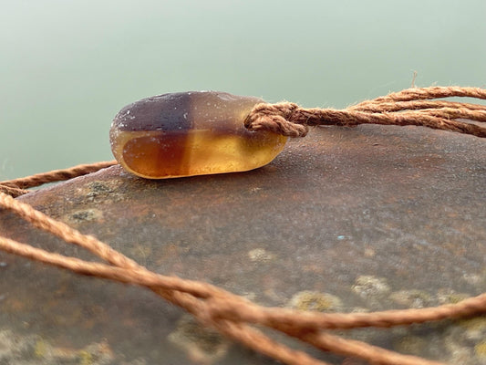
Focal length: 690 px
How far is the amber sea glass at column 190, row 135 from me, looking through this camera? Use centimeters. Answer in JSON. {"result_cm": 10.4}
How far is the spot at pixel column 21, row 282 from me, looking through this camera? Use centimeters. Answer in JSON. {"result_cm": 8.5}
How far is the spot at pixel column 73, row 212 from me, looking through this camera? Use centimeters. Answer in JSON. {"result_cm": 9.9}
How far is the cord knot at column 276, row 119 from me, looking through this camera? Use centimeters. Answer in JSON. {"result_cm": 10.5}
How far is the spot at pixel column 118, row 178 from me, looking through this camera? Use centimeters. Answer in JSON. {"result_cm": 11.0}
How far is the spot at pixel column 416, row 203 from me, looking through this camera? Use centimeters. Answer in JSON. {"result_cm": 9.7}
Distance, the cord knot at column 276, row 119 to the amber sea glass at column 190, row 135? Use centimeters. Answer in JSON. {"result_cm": 1.3}
